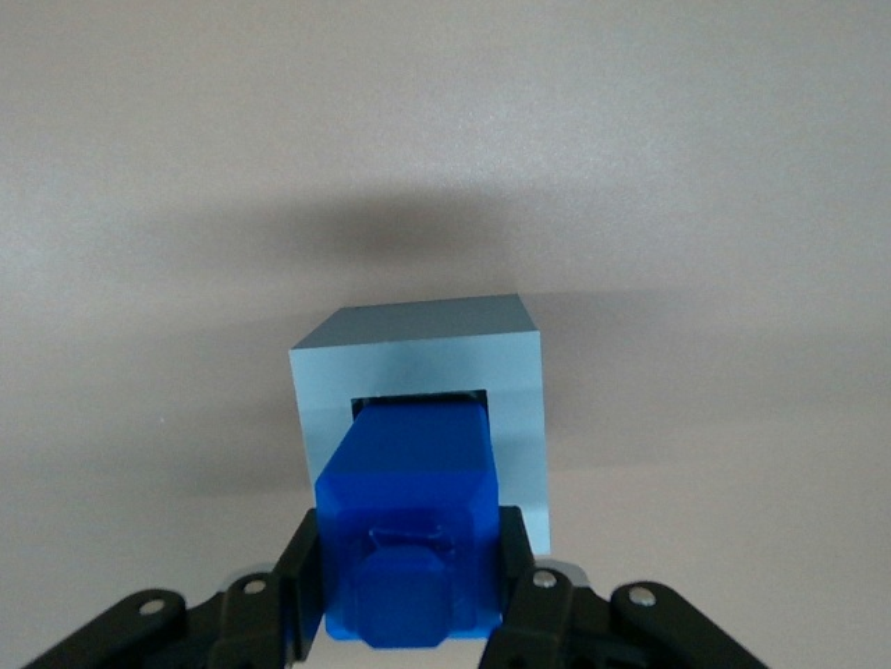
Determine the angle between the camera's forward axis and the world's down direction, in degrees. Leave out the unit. 13
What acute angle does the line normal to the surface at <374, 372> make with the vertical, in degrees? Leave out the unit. 2
